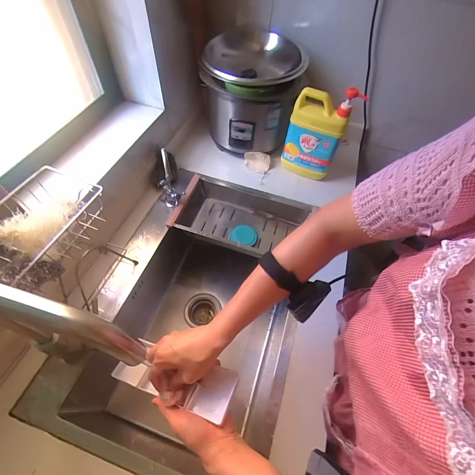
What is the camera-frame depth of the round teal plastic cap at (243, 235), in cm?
75.4
